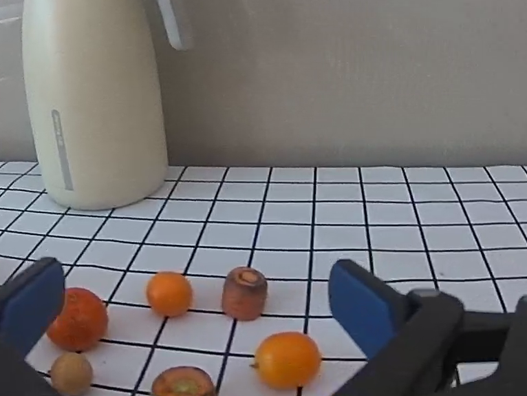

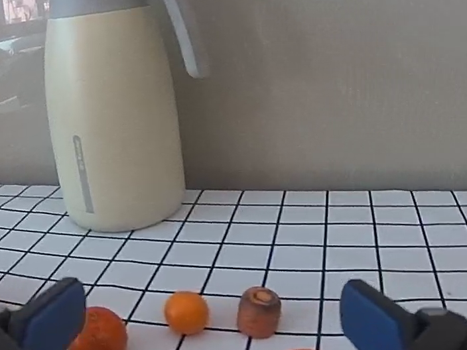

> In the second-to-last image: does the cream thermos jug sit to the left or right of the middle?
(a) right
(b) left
b
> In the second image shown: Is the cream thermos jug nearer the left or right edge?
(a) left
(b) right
a
